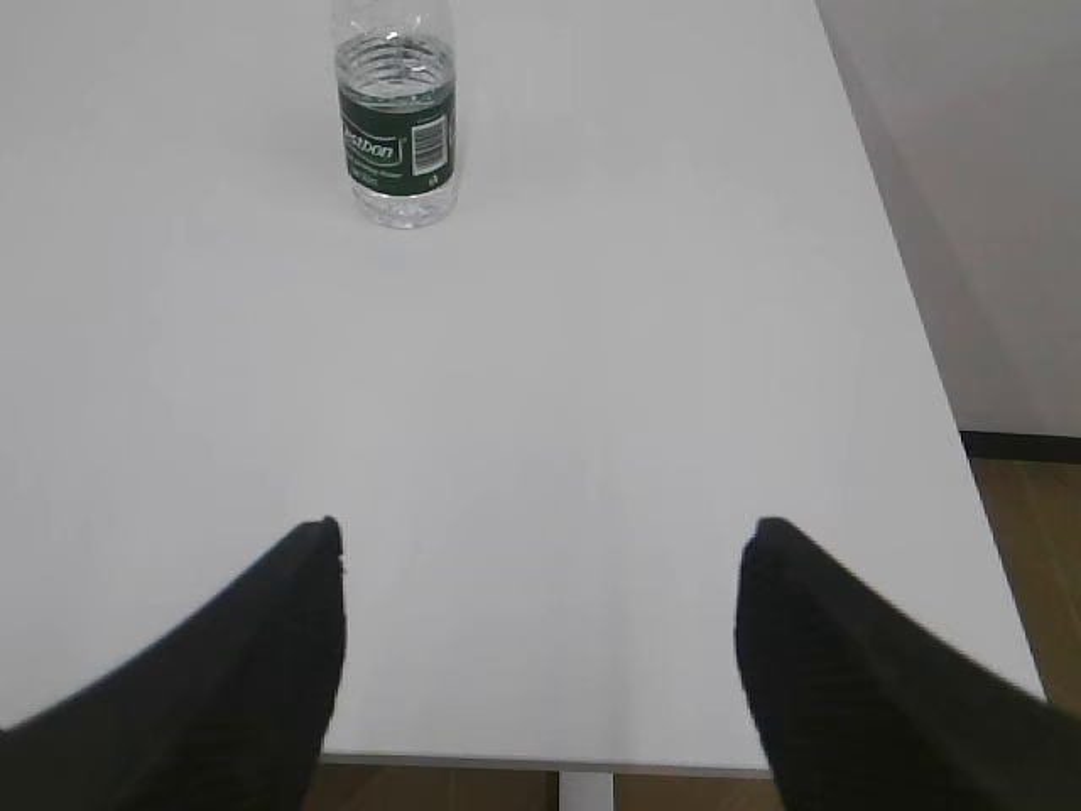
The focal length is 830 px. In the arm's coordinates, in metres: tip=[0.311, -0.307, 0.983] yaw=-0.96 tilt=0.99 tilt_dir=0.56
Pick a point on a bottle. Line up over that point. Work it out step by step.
Bottle: at (392, 43)
Spot straight below the gripper: (486, 764)
Gap right in the picture ≈ -0.052 m
Gap up in the picture ≈ 0.305 m
Picture right, in the arm's axes = (cos(yaw), sin(yaw)) = (cos(-0.96), sin(-0.96)) = (0.574, -0.819)
Picture up, in the arm's axes = (-sin(yaw), cos(yaw)) = (0.819, 0.574)
Move = gap right × picture right + gap up × picture up = -0.052 × (0.574, -0.819) + 0.305 × (0.819, 0.574) = (0.220, 0.218) m
Goal = tip + move = (0.311, -0.307) + (0.220, 0.218) = (0.531, -0.089) m
Distance to move = √(0.220² + 0.218²) = 0.310 m
Lined up already (within 0.02 m)? 0.310 ≥ 0.02, so no
